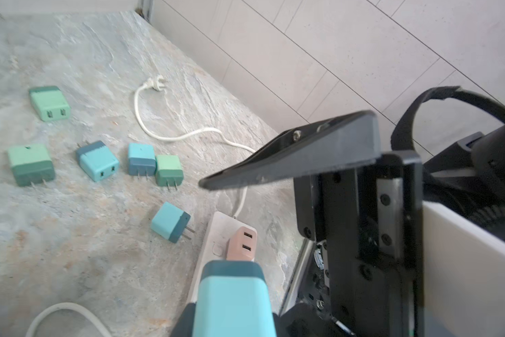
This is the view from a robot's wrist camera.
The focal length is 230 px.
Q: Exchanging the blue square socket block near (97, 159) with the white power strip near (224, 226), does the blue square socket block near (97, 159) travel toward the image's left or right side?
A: Right
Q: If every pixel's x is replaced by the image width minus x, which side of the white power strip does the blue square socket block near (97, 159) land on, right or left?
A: Right
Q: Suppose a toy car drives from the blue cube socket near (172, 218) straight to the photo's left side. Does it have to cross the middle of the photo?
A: No
